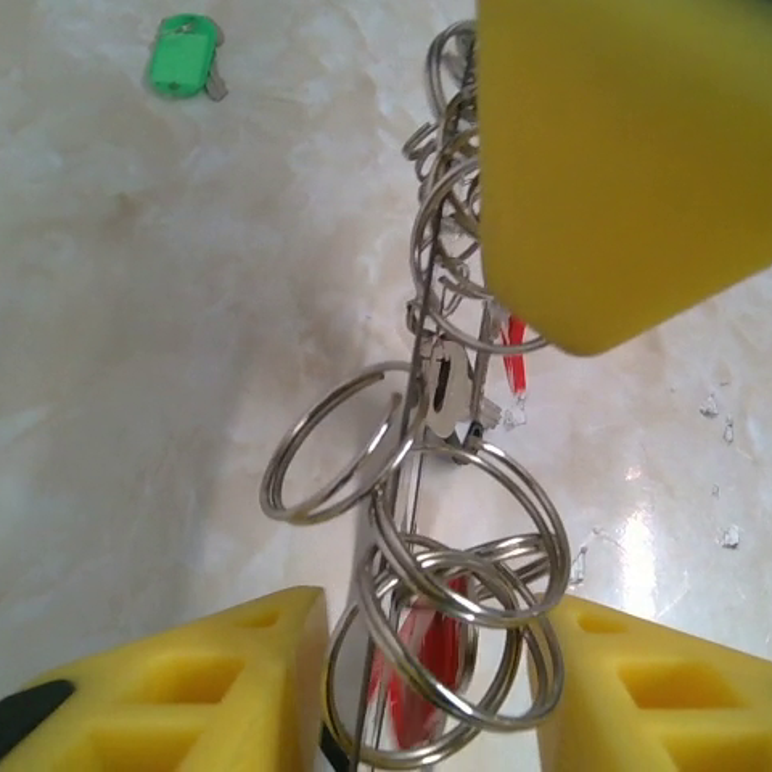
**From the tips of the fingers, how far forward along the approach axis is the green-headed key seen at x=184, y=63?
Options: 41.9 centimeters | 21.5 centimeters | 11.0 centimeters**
21.5 centimeters

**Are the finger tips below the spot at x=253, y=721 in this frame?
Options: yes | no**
no

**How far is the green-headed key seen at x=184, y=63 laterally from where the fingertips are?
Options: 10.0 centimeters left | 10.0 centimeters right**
10.0 centimeters left

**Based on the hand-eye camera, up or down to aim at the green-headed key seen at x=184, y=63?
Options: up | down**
up

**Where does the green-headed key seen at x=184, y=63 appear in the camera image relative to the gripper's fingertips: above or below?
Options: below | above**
above

